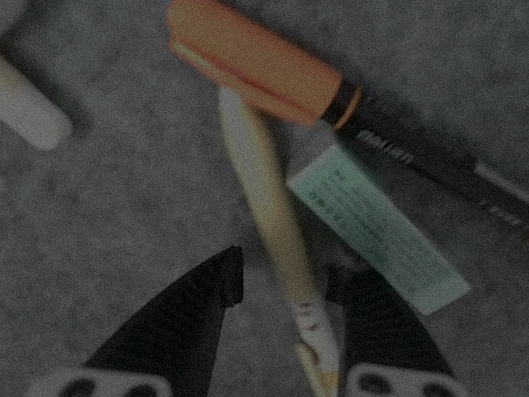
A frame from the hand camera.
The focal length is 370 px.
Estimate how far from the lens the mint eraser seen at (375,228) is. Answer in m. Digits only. 0.101
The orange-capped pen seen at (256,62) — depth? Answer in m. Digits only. 0.086
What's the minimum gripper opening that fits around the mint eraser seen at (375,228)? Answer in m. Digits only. 0.017
